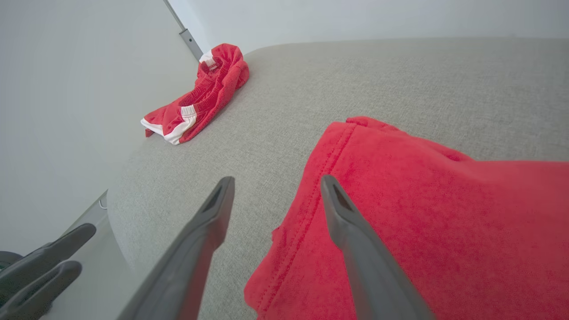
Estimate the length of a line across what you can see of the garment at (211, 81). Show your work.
Physical size: about 19.4 cm
Opposite edges: (161, 135), (240, 52)
Size in the image = sqrt((240 - 161)^2 + (135 - 52)^2) = 115 px
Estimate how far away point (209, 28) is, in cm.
90.6
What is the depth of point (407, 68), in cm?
23.0
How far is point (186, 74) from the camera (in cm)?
101.9
